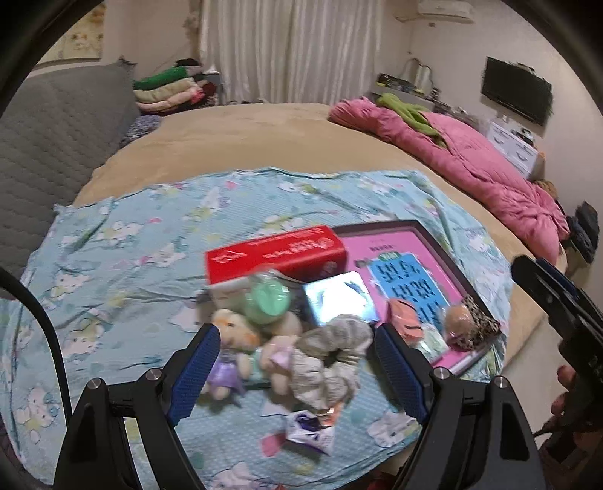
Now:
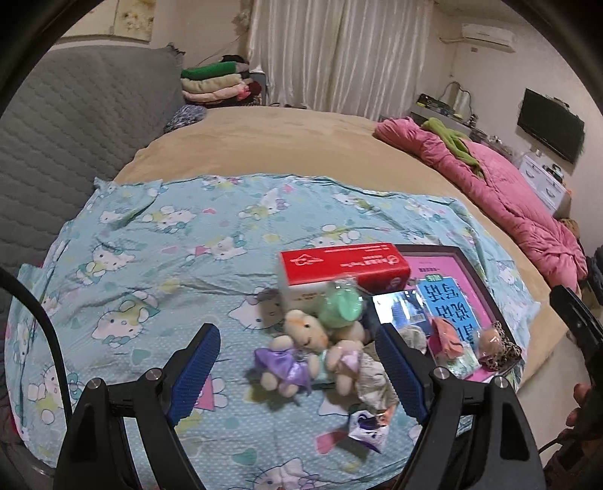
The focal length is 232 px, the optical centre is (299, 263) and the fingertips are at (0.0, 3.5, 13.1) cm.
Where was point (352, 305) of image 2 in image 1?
[274, 299]
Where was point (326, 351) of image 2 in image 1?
[260, 349]
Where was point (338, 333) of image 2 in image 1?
[271, 328]
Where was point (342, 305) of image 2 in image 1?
[262, 299]
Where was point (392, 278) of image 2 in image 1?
[325, 263]
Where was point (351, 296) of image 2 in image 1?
[272, 289]
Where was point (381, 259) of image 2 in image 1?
[312, 244]
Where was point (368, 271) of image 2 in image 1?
[295, 260]
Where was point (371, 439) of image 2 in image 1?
[314, 442]
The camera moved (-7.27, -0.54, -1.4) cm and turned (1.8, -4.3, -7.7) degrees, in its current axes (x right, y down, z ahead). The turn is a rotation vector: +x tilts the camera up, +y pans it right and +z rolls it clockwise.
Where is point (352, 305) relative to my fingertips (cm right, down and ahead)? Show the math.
Match in image 1: (274, 299)
Lens distortion: small
With the camera's turn undone = (274, 299) rotated by (-1.8, 4.3, 7.7) degrees = (286, 304)
Parallax in x = 286 - 352 = -66 px
Pixels from centre = 286 - 299 = -13 px
Depth = (focal length · move right - pixels from centre · move ahead) / parallax = (232 · (-7.27) - (-13) · (-1.4)) / (-66) = (-1686.64 - 18.2) / (-66) = -1704.84 / (-66) = 25.8 cm
Right of the camera ≈ 6.1 cm
Down from the camera ≈ 4.8 cm
Offset = (right, down, depth) - fingertips = (6.1, 4.8, 25.8) - (0.0, 3.5, 13.1) = (6.1, 1.3, 12.7) cm
Would the fingertips close on that exact spot? no
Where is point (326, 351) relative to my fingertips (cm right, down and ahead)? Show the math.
Match in image 1: (260, 349)
Lens distortion: too large to triangulate
Depth by eye ≈ 26.6 cm
Right of the camera ≈ 3.3 cm
Down from the camera ≈ 10.7 cm
Offset = (right, down, depth) - fingertips = (3.3, 10.7, 26.6) - (0.0, 3.5, 13.1) = (3.3, 7.2, 13.5) cm
Would the fingertips close on that exact spot? no
